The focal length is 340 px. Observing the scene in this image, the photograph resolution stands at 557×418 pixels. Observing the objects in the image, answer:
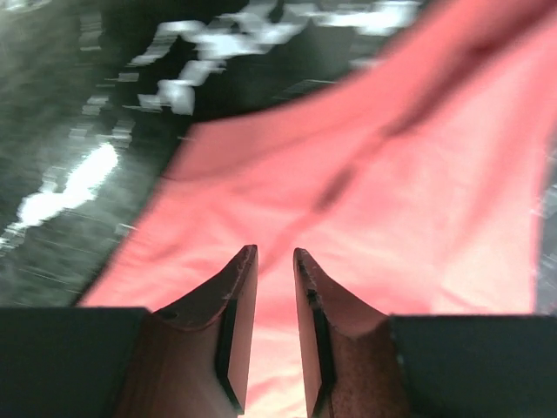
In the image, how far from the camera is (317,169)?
175 millimetres

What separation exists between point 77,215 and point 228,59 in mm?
92

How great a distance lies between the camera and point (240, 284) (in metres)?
0.099

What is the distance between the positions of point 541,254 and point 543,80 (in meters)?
0.240

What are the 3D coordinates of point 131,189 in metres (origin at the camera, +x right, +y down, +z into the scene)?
(-0.065, -0.010, 0.149)

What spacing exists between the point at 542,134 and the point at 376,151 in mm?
149

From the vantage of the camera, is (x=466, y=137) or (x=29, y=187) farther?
(x=466, y=137)

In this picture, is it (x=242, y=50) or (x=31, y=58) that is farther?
(x=242, y=50)

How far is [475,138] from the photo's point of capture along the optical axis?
0.663 ft

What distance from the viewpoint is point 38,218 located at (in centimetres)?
14.0

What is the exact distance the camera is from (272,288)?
216 mm

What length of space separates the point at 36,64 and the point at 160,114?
4.2cm

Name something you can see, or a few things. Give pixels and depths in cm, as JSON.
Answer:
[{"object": "cloth", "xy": [392, 174], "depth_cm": 19.3}]

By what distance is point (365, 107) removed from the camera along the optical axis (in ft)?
0.536

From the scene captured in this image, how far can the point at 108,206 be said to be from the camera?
0.149 metres

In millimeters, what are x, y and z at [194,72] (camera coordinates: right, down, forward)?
(-33, -54, 131)

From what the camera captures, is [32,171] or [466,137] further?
[466,137]

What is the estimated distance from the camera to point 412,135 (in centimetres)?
18.2
